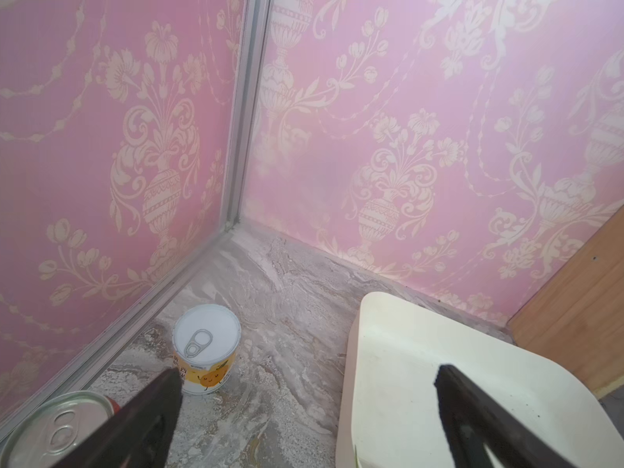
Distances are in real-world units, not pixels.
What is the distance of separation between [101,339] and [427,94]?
61.3 cm

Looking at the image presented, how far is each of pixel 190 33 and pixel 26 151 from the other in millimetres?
231

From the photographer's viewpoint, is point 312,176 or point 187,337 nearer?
point 187,337

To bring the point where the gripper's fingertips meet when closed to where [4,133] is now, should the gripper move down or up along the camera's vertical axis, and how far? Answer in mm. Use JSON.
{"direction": "up", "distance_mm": 120}

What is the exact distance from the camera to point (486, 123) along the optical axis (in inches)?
17.40

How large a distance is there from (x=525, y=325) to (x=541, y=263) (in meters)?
0.13

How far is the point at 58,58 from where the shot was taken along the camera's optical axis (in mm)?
209

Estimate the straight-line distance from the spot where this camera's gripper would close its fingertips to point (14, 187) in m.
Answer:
0.28

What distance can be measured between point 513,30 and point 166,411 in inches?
22.25

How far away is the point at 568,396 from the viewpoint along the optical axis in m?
0.41

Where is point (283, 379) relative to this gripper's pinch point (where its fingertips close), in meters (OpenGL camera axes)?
(-0.038, -0.132, -0.257)

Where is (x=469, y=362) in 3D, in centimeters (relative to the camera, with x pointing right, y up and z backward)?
(26.5, -20.3, -44.8)

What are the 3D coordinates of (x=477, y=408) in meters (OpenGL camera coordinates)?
(0.046, -0.046, -0.074)

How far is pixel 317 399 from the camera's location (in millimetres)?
347

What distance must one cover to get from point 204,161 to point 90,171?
0.21 metres

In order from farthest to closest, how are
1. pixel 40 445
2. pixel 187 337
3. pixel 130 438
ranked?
1. pixel 187 337
2. pixel 40 445
3. pixel 130 438

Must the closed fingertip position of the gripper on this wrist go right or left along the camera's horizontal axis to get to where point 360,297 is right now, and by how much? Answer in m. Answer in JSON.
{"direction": "right", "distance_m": 0.095}

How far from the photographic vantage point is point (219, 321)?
0.32 meters

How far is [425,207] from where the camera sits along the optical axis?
53.0 centimetres

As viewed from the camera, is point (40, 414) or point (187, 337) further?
point (187, 337)

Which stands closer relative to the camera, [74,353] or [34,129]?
[34,129]

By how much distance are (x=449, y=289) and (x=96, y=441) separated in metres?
0.65

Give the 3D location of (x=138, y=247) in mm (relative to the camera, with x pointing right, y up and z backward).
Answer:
(-254, -18, -382)

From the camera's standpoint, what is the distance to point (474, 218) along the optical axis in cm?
51.4

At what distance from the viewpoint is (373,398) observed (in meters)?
0.37

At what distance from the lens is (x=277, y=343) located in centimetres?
39.0

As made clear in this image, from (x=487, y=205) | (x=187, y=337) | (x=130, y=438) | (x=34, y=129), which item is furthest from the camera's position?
(x=487, y=205)
